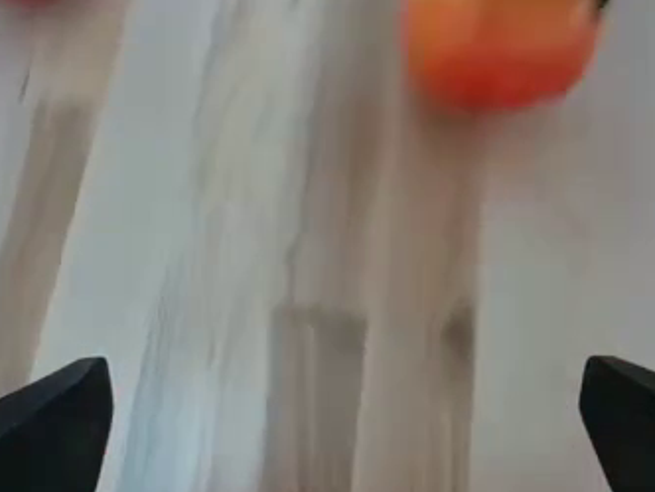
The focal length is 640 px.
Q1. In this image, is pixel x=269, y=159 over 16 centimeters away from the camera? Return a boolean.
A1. True

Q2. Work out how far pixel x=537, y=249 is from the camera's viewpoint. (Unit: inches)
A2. 10.9

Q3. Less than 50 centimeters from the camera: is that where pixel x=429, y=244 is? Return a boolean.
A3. True

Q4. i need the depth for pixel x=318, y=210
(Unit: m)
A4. 0.280

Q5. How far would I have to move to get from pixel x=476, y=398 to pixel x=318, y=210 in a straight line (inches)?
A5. 4.0

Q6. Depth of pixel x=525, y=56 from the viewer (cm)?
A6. 23.2

